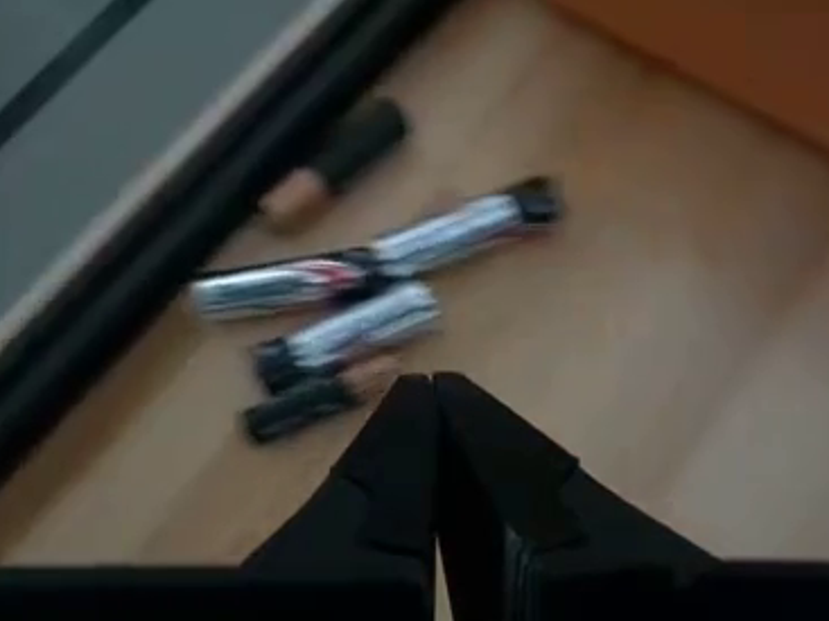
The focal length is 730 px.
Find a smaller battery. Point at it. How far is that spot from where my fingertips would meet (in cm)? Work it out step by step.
Where the fingertips would meet: at (420, 409), depth ≈ 11.0 cm
Smaller battery: at (396, 317), depth ≈ 18.8 cm
Ahead = object depth - fingertip depth = 18.8 - 11.0 = 7.8 cm
Right of the fingertips ≈ 0.1 cm
Down from the fingertips ≈ -1.0 cm
Distance = √(ahead² + right² + down²) = √(7.8² + 0.1² + (-1.0)²) = 7.9 cm
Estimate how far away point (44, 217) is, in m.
1.283
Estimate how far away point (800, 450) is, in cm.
16.8
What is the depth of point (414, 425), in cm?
8.6
